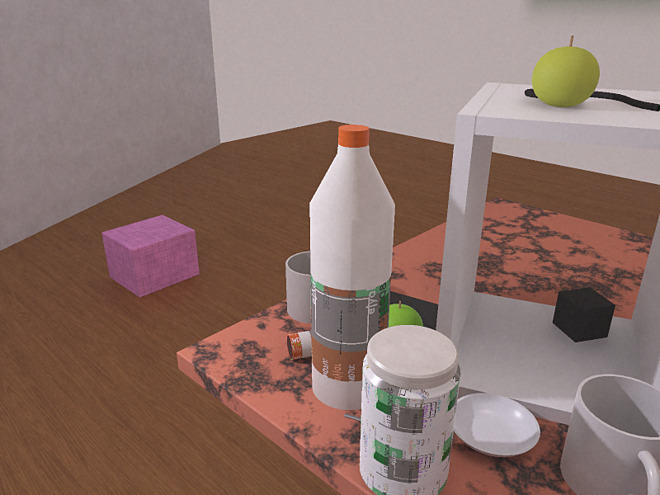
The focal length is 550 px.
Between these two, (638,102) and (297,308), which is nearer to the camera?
(638,102)

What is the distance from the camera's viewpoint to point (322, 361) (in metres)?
0.609

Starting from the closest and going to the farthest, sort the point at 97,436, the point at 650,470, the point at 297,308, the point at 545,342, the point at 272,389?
the point at 650,470
the point at 272,389
the point at 545,342
the point at 297,308
the point at 97,436

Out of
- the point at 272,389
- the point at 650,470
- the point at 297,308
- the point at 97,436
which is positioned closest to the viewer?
the point at 650,470

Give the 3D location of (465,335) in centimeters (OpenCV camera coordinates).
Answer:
(18.1, 11.7, 73.1)

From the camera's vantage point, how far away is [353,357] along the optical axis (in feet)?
1.945

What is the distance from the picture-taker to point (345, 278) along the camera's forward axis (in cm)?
55.4

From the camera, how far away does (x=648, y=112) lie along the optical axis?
531 mm

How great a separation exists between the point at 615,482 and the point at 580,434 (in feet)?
0.152

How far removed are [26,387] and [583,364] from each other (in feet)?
6.927

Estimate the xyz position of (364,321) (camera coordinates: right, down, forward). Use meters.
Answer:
(0.036, 0.078, 0.576)

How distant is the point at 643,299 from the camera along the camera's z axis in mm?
714

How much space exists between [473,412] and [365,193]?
0.278m

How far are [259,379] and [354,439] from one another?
0.151 m

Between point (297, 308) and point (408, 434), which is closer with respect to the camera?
point (408, 434)

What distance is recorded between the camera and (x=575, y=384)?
0.640 metres

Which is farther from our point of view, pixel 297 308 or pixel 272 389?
pixel 297 308

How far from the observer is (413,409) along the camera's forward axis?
45.5 cm

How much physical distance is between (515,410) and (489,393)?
3.2 cm

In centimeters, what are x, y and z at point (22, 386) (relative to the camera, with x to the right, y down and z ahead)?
(-119.1, 53.9, 212.6)

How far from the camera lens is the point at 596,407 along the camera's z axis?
0.552 meters

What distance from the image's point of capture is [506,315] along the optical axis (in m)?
0.778

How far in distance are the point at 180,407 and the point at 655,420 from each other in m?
1.776
